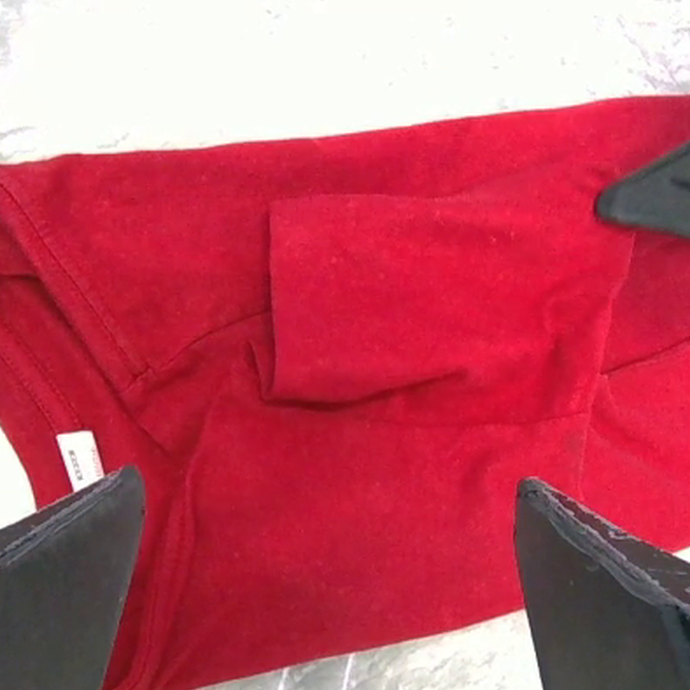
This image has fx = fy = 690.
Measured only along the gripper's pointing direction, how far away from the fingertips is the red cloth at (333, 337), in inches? 5.3
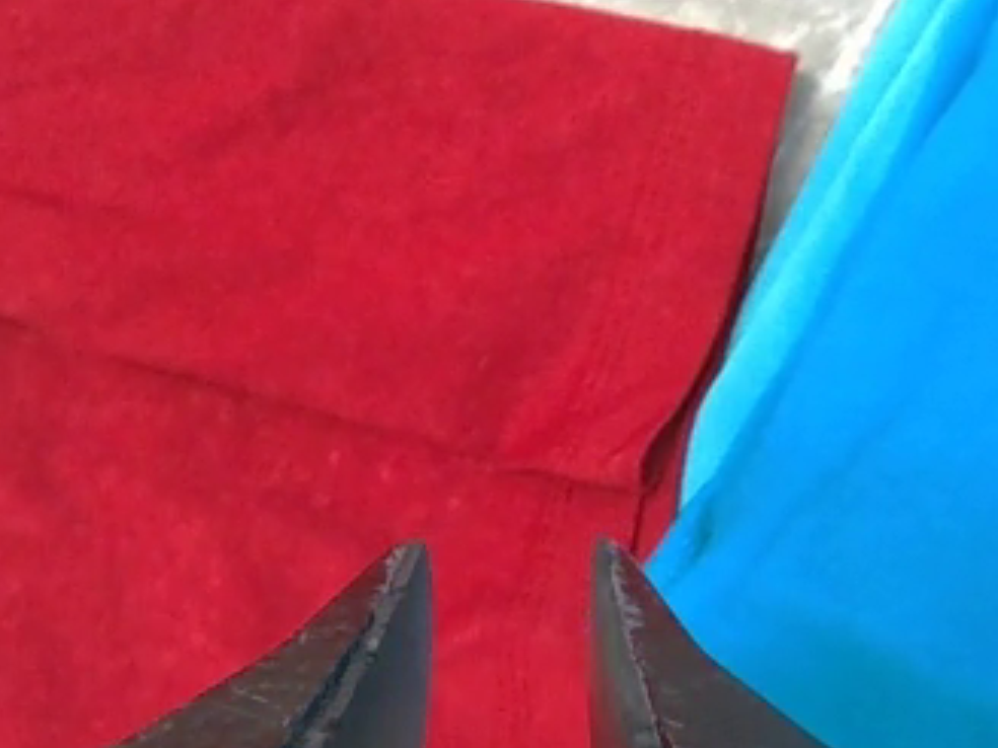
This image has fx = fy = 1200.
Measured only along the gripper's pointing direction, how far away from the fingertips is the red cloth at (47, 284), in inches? 4.2
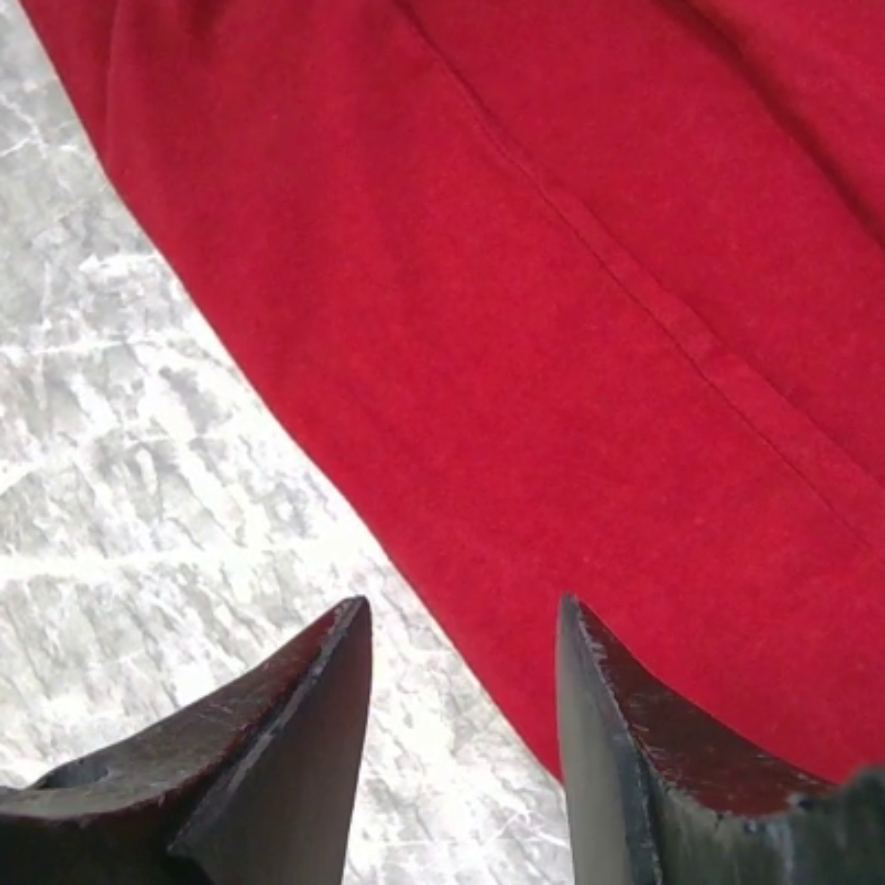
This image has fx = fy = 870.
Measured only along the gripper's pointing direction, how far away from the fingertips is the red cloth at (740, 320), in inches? 4.6
